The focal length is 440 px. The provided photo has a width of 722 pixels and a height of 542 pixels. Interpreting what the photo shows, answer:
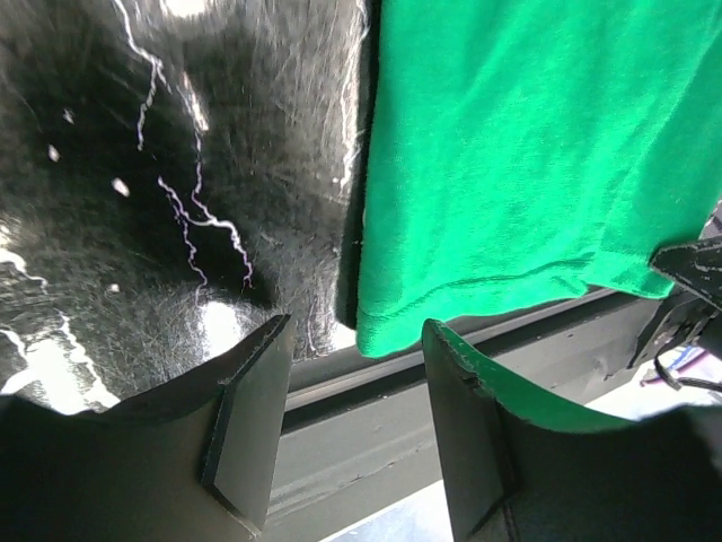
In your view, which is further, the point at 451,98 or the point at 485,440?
the point at 451,98

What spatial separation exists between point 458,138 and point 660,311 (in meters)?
0.30

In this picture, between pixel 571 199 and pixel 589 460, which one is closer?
pixel 589 460

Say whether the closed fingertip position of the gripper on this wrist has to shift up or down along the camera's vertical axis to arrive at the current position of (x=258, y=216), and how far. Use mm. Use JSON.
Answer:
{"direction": "up", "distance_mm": 37}

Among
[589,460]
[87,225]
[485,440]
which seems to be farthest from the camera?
[87,225]

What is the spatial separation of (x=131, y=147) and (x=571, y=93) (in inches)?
5.66

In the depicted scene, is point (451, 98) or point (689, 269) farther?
point (689, 269)

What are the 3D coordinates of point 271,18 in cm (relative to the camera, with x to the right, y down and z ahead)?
(-2.2, -6.1, 10.4)

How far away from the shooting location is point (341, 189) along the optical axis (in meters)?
0.14

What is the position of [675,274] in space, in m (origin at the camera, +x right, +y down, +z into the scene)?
(0.160, 0.000, 0.223)

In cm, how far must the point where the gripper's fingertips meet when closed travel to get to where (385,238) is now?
3.3

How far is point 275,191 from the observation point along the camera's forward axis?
0.13m

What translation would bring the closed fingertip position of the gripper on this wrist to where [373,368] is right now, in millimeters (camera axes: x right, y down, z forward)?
(7, 25, 61)

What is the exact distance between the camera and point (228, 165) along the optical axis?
118 millimetres

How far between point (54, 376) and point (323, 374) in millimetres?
98

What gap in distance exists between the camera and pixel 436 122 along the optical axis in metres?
0.14

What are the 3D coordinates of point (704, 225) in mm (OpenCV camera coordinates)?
(181, -26, 230)

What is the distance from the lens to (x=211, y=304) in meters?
0.14

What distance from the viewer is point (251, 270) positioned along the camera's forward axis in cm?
14.1

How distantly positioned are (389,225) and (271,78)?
5.9 cm

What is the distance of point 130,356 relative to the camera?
13.7 centimetres

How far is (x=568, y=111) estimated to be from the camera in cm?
16.0

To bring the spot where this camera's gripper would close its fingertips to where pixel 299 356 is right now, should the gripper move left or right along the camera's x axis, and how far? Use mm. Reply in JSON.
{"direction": "left", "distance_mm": 23}

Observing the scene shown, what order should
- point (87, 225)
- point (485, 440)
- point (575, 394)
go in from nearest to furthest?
point (485, 440) < point (87, 225) < point (575, 394)

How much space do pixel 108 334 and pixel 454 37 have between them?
5.15 inches

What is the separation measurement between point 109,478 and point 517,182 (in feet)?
0.53

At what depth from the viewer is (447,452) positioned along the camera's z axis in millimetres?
115
